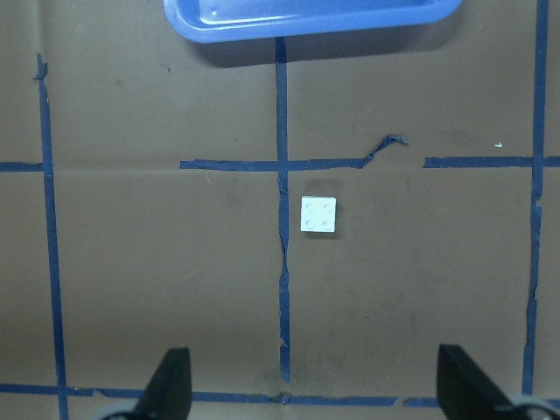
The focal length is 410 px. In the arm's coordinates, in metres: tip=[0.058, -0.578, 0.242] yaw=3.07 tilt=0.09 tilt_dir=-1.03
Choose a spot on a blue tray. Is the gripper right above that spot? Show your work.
Blue tray: pixel (203, 21)
Spot straight below the gripper: (307, 258)
Gap right in the picture ~ -0.095 m
Gap up in the picture ~ 0.229 m
Picture right, in the arm's axes = (cos(yaw), sin(yaw)) = (cos(3.07), sin(3.07)) = (-0.997, 0.072)
Picture up, in the arm's axes = (-sin(yaw), cos(yaw)) = (-0.072, -0.997)
Move = gap right * picture right + gap up * picture up = -0.095 * (-0.997, 0.072) + 0.229 * (-0.072, -0.997) = (0.078, -0.235) m
New position = tip + move = (0.058, -0.578) + (0.078, -0.235) = (0.136, -0.813) m
Length of the move = sqrt(0.078**2 + (-0.235)**2) = 0.248 m
Lined up (within 0.02 m)? 0.248 >= 0.02, so no
